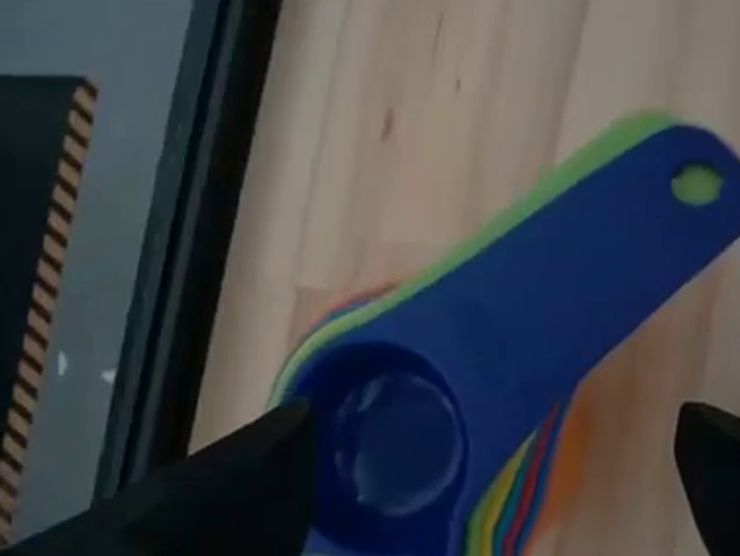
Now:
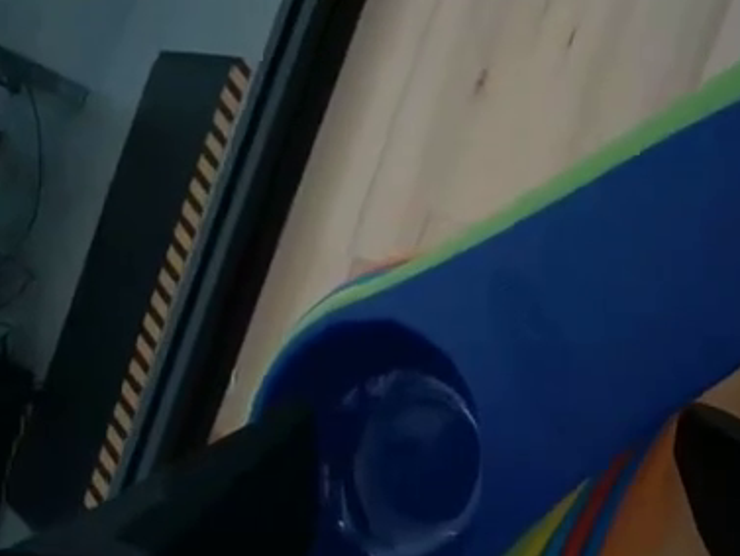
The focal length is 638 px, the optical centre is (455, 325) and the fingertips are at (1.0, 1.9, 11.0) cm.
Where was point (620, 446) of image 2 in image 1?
[552, 404]
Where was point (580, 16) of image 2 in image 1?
[463, 64]
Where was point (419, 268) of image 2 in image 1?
[395, 301]
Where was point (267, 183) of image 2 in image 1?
[211, 221]
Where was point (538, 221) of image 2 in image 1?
[477, 262]
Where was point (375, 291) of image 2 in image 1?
[363, 322]
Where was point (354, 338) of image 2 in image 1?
[352, 356]
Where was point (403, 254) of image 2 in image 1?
[363, 286]
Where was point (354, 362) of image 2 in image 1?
[357, 375]
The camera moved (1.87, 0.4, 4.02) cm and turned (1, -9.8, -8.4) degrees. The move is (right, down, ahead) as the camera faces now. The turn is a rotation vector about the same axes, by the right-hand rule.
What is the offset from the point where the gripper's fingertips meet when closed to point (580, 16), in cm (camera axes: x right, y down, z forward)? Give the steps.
Match in image 1: (463, 64)
Lens distortion: small
Without the rotation = (463, 64) rotated by (-1, 9.8, 8.4) degrees = (611, 83)
Disparity in y = 83 - 16 = 67 px
Pixels from centre = 83 - 325 = -242 px
Depth = (focal length * move down - pixels from centre * move ahead) / disparity = (638 * 0.4 - (-242) * 4.02) / 67 = (255.2 - (-972.84)) / 67 = 1228.04 / 67 = 18.3 cm
Right of the camera = (x - centre x) * depth / focal length = (580 - 455) * 18.3 / 638 = 3.6 cm
Down from the camera = (y - centre y) * depth / focal length = (16 - 325) * 18.3 / 638 = -8.9 cm
From the fingertips = (right, down, depth) - fingertips = (3.6, -8.9, 18.3) - (1.0, 1.9, 11.0) = (2.6, -10.8, 7.3) cm
Between the fingers? no
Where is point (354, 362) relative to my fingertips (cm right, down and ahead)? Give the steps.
Match in image 1: (357, 375)
Lens distortion: small
Without the rotation = (357, 375) rotated by (-1, 9.8, 8.4) degrees = (459, 379)
Disparity in x = 459 - 354 = 105 px
Pixels from centre = 459 - 455 = 4 px
Depth = (focal length * move right - pixels from centre * move ahead) / disparity = (638 * 1.87 - 4 * 4.02) / 105 = (1193.06 - 16.08) / 105 = 1176.98 / 105 = 11.2 cm
Right of the camera = (x - centre x) * depth / focal length = (354 - 455) * 11.2 / 638 = -1.8 cm
Down from the camera = (y - centre y) * depth / focal length = (362 - 325) * 11.2 / 638 = 0.6 cm
From the fingertips = (right, down, depth) - fingertips = (-1.8, 0.6, 11.2) - (1.0, 1.9, 11.0) = (-2.8, -1.3, 0.2) cm
Between the fingers? maybe
